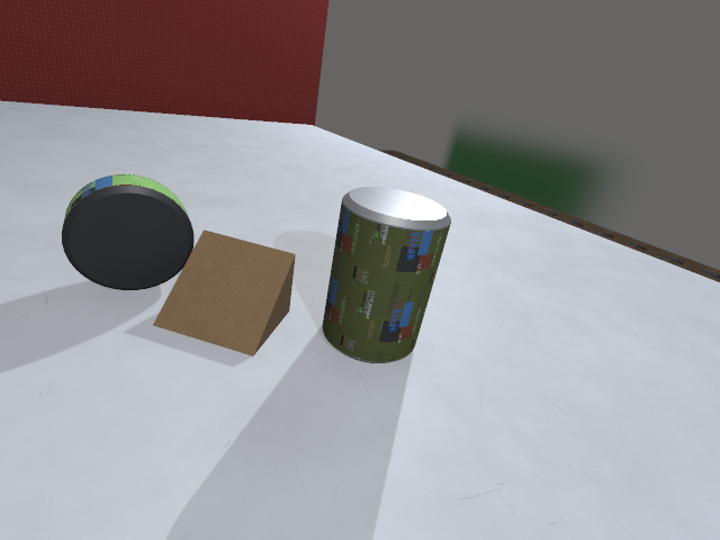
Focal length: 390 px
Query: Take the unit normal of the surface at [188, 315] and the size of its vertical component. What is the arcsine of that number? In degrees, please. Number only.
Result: 50
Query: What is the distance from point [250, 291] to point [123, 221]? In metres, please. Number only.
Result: 0.10
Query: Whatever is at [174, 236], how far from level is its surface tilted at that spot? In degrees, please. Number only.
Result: 90
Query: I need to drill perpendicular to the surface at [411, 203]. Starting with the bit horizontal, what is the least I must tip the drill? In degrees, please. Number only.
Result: 90
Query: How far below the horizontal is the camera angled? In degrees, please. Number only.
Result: 26
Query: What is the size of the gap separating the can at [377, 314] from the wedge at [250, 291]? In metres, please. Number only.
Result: 0.03
